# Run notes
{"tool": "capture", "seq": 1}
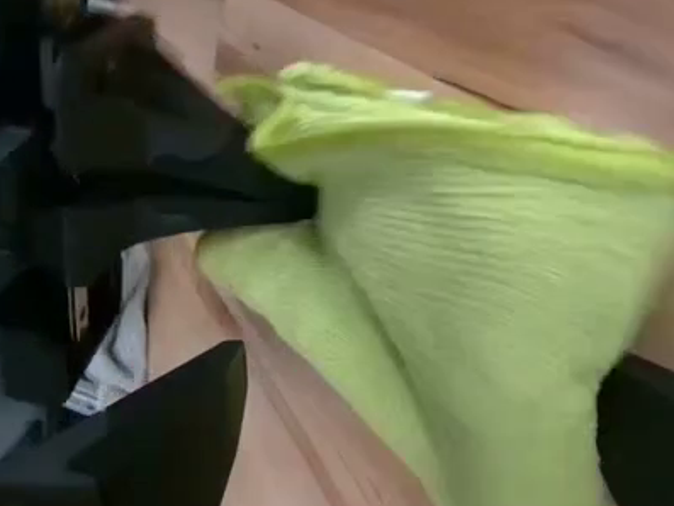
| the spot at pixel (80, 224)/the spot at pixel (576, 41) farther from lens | spot at pixel (80, 224) |
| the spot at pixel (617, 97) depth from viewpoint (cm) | 8 |
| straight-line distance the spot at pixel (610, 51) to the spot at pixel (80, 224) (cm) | 14 |
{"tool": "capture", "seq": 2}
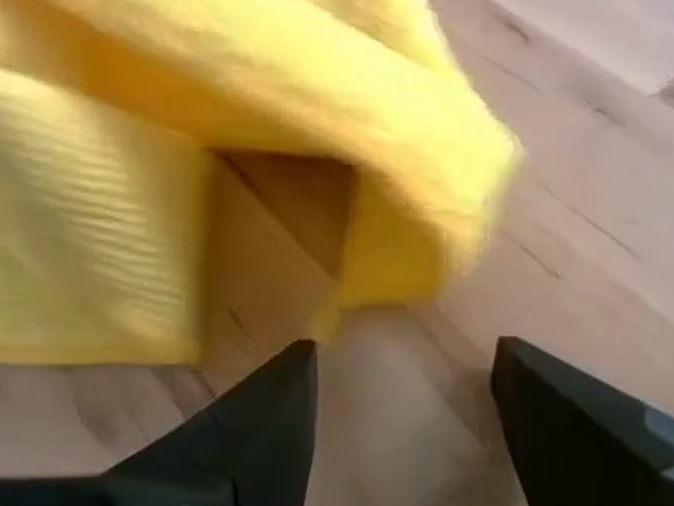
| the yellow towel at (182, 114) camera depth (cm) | 11 |
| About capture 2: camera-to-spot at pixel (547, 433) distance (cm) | 8 |
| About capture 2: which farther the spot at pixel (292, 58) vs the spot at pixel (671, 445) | spot at pixel (292, 58) |
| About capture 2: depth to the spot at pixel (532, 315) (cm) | 11 |
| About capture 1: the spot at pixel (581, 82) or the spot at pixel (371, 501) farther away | spot at pixel (371, 501) |
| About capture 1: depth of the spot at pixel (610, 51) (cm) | 9 |
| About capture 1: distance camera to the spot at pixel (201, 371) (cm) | 9 |
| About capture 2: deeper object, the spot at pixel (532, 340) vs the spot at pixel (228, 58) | spot at pixel (532, 340) |
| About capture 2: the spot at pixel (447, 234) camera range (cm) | 10 |
